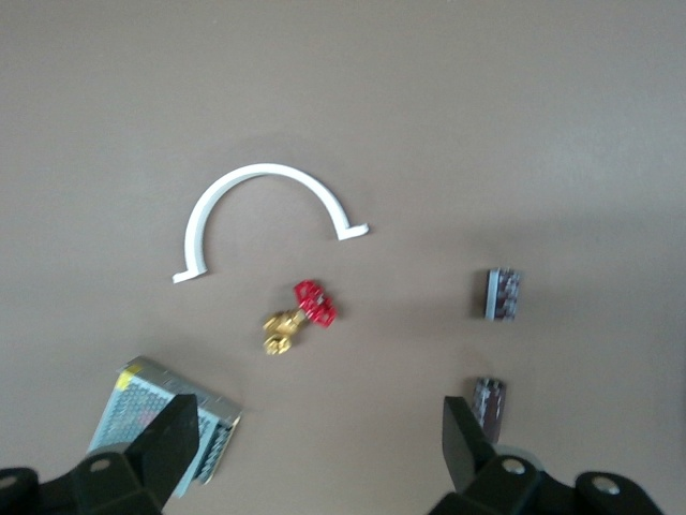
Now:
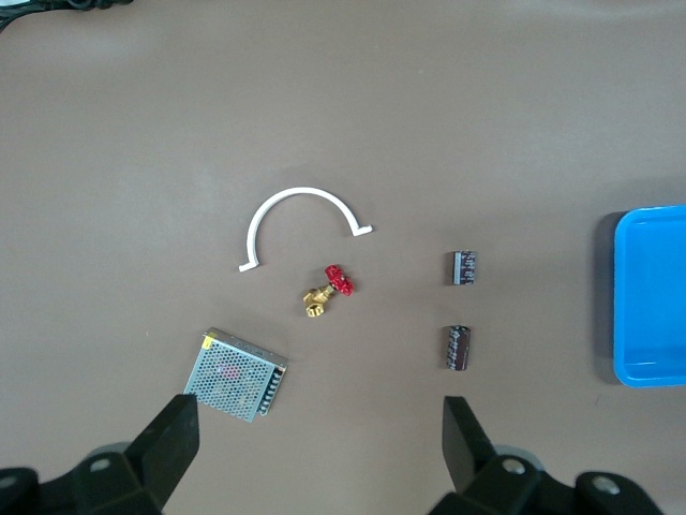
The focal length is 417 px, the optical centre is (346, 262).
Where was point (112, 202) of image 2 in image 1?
[9, 176]
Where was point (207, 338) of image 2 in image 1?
[124, 374]
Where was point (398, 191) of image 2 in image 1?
[409, 176]
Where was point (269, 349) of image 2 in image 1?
[217, 391]
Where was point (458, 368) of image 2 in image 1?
hidden
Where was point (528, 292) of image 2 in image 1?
[597, 335]
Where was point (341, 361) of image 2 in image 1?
[316, 416]
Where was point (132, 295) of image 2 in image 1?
[34, 306]
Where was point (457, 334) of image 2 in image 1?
[485, 392]
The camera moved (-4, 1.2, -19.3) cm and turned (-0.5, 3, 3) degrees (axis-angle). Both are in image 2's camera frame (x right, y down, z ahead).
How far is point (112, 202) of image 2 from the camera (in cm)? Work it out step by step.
Same point in image 1: (9, 176)
Lens distortion: small
Corrected for the turn = (9, 176) rotated by (0.5, -3, -3) degrees = (-34, 187)
Parallax in x = -34 - 112 = -146 px
Pixels from centre = -34 - 346 = -380 px
Depth = (focal length × move right - pixels from centre × move ahead) / parallax = (417 × (-4) - (-380) × (-19.3)) / (-146) = (-1668 - 7334) / (-146) = -9002 / (-146) = 61.7 cm
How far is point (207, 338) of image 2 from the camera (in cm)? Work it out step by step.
Same point in image 1: (124, 374)
Lens distortion: small
Corrected for the turn = (124, 374) rotated by (0.5, -3, -3) degrees = (102, 386)
Parallax in x = 102 - 207 = -105 px
Pixels from centre = 102 - 346 = -244 px
Depth = (focal length × move right - pixels from centre × move ahead) / parallax = (417 × (-4) - (-244) × (-19.3)) / (-105) = (-1668 - 4709.2) / (-105) = -6377.2 / (-105) = 60.7 cm
